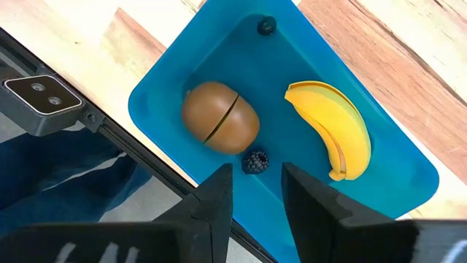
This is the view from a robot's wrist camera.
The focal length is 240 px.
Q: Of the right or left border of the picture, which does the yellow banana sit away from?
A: left
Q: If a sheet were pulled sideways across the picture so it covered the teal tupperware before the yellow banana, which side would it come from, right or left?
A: left
